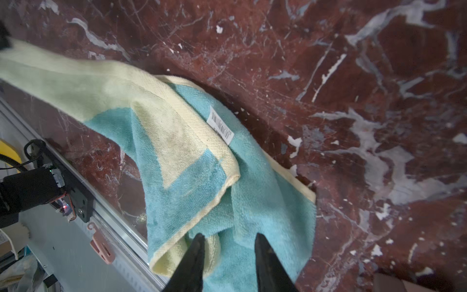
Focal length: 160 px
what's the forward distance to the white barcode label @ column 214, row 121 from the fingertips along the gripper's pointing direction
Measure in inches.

It's 2.9 inches.

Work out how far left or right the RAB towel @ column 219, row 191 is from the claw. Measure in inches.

Probably 0.2 inches left.

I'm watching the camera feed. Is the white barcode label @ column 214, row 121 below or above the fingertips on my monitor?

In the photo, the white barcode label @ column 214, row 121 is above the fingertips.

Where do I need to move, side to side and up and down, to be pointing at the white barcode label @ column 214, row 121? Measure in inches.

Just 0.4 inches left and 1.7 inches up.

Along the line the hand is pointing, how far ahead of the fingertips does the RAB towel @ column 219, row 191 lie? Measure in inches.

It's 1.8 inches.

